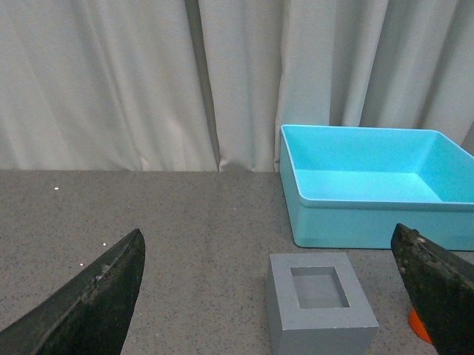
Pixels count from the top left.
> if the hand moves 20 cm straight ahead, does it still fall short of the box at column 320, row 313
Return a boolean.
False
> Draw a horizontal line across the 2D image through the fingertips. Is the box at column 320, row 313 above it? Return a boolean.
False
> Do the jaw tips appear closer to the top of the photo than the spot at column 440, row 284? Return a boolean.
True
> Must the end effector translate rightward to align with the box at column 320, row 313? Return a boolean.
True
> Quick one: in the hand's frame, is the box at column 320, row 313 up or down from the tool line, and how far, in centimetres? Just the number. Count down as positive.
18.0
